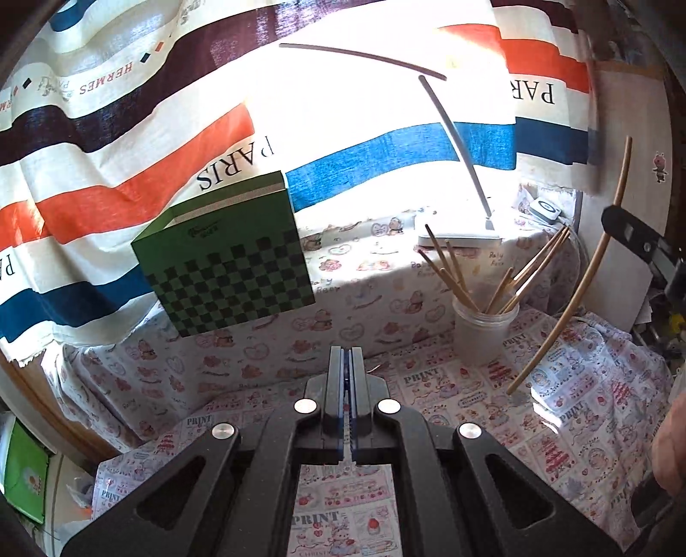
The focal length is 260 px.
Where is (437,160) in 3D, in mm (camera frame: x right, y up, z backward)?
(149, 194, -356)

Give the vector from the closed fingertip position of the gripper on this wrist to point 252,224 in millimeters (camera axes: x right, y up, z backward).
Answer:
(-81, 92, -97)

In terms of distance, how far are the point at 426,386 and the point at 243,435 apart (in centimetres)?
31.9

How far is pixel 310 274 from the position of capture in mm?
346

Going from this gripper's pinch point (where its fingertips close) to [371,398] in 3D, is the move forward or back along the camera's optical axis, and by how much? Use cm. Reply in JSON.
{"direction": "back", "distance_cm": 4.2}

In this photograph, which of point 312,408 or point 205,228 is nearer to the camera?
point 312,408

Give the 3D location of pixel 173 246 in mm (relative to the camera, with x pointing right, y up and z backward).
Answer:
(-163, 39, -216)

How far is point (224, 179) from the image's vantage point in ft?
1.089

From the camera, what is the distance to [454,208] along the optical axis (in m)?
0.404

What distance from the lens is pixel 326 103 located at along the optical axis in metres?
0.304

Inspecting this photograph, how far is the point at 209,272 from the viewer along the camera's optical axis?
242 millimetres

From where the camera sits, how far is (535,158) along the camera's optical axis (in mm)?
307

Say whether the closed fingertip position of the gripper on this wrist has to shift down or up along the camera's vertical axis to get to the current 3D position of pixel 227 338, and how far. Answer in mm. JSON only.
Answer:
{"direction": "down", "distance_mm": 33}

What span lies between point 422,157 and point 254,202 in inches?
10.97

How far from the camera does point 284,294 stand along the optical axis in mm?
279

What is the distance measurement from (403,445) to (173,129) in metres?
0.335

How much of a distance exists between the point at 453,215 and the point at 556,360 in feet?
0.961

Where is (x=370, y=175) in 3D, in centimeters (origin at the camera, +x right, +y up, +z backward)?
(4.3, 16.7, -37.0)

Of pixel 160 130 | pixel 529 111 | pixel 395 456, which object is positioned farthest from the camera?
pixel 529 111

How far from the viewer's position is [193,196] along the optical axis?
0.319 m

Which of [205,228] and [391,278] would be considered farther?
[391,278]

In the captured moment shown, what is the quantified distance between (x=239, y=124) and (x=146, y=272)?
23.1 centimetres

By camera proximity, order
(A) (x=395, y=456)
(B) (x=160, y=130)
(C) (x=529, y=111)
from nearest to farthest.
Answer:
(A) (x=395, y=456) < (B) (x=160, y=130) < (C) (x=529, y=111)

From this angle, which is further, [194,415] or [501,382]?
[194,415]

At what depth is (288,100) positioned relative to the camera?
0.301 metres

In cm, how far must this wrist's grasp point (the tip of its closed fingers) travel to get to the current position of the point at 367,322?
23.2

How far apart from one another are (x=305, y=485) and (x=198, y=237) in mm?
292
